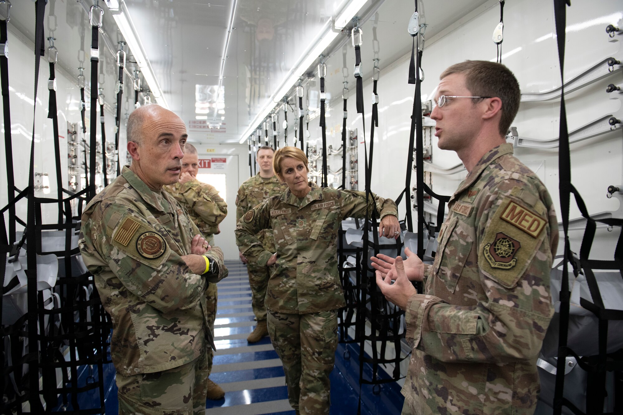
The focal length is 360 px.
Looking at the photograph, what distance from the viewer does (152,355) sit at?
4.37ft

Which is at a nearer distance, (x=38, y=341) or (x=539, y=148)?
(x=539, y=148)

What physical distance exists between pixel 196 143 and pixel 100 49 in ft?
19.9

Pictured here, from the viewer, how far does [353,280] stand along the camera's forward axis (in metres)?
3.37

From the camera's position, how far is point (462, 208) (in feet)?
3.59

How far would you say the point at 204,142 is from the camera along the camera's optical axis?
8.88 m

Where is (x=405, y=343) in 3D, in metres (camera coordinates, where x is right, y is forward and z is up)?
(0.76, 2.88, -1.10)

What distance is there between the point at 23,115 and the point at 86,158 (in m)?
0.68

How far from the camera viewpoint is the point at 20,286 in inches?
67.4

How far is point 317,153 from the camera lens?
5.30 m

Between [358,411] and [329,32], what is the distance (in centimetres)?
260

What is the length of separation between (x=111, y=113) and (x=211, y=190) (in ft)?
11.2

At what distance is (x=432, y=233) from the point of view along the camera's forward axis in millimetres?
2285

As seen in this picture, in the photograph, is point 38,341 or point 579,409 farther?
point 38,341

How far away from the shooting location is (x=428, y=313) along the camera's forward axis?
3.38 feet

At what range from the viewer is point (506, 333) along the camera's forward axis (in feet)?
2.87

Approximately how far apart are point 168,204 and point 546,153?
2.01 m

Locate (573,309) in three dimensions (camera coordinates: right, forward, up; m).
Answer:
(0.93, 1.26, -0.36)

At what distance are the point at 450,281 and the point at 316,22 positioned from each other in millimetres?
2203

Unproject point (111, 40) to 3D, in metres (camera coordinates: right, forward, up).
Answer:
(-1.58, 2.82, 1.32)

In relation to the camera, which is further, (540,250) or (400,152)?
(400,152)

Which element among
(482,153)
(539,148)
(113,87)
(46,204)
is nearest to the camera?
(482,153)

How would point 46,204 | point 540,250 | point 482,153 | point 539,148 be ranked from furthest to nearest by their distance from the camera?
point 46,204 > point 539,148 > point 482,153 > point 540,250
